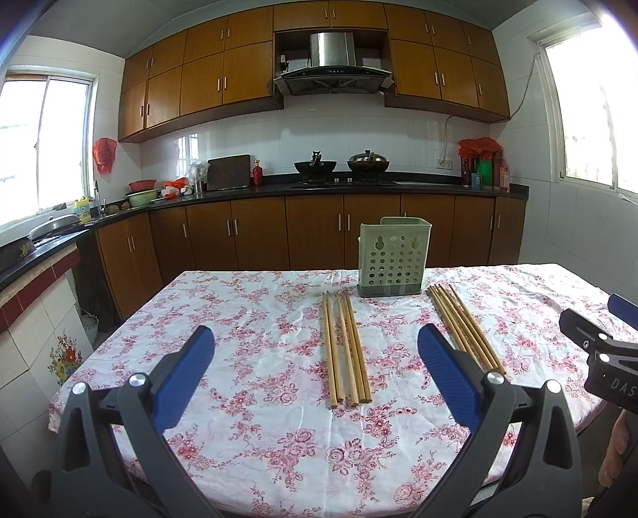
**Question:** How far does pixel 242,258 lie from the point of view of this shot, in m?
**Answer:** 1.69m

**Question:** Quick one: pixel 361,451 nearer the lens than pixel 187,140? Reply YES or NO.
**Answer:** YES

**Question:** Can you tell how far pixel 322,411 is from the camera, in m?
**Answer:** 0.23m

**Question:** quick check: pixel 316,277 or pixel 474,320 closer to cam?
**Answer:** Pixel 474,320

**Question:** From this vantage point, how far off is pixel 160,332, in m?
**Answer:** 0.35m

